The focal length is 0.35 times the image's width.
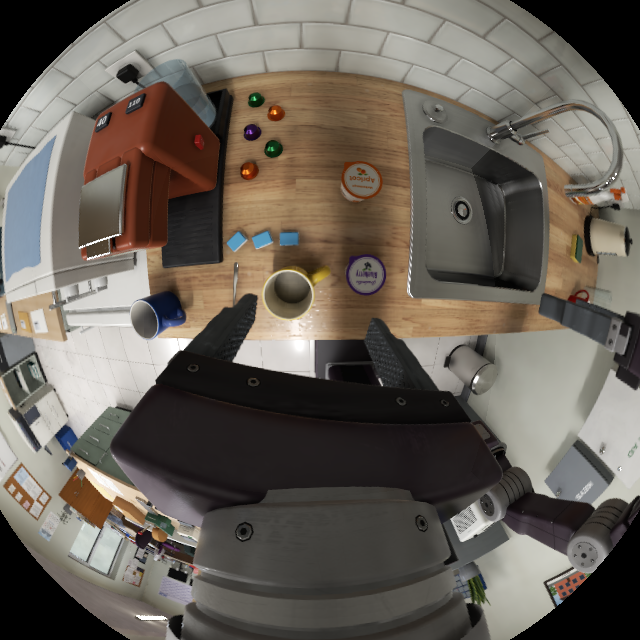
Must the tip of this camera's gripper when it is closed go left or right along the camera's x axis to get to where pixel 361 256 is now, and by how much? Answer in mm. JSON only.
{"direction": "right", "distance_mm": 72}

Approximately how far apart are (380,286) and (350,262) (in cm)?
6.5

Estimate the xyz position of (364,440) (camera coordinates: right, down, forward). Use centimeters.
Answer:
(1.2, 3.2, 5.3)

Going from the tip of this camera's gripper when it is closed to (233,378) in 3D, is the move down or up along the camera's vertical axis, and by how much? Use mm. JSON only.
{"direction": "down", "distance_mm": 19}

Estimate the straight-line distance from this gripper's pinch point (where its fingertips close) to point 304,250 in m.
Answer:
0.255

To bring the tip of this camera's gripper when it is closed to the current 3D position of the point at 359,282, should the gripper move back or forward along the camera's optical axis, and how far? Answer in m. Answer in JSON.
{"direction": "forward", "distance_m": 0.175}

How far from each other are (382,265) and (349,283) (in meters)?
0.063

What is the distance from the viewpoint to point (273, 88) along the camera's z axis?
0.285 m

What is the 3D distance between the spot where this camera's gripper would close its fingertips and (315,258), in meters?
0.252

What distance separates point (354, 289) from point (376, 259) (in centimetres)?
6.2

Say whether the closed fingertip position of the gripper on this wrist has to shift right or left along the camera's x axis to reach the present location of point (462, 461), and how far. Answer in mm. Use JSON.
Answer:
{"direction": "right", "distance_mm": 47}

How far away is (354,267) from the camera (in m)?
0.352

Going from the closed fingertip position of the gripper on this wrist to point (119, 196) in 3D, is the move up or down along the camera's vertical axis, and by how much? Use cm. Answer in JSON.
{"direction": "up", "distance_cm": 12.3}

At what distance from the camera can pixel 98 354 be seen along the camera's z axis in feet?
4.568

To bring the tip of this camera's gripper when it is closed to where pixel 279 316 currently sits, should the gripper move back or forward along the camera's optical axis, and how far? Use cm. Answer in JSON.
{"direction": "forward", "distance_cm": 15.7}

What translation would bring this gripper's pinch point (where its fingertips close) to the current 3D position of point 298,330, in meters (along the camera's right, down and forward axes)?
(-0.038, 0.022, 0.266)

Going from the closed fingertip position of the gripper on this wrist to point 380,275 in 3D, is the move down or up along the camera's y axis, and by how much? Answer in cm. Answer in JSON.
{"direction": "up", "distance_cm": 7.3}

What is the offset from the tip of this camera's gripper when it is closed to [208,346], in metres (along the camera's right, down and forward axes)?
(-0.045, 0.013, -0.092)

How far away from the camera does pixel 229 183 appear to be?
1.159 feet

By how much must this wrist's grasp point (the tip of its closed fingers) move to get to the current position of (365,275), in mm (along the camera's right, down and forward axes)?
(80, -72, 171)
